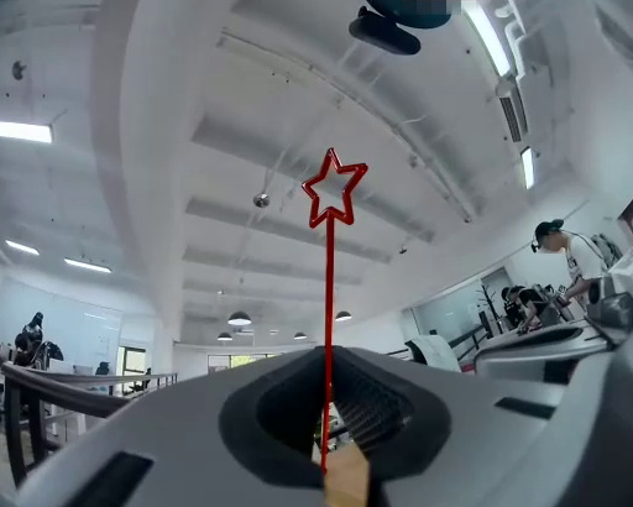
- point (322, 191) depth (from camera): 2.78 meters.
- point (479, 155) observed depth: 2.29 meters.
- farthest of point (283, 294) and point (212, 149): Point (283, 294).
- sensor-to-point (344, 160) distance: 2.55 meters.
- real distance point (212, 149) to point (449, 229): 5.42 meters.
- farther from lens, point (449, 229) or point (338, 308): Point (338, 308).
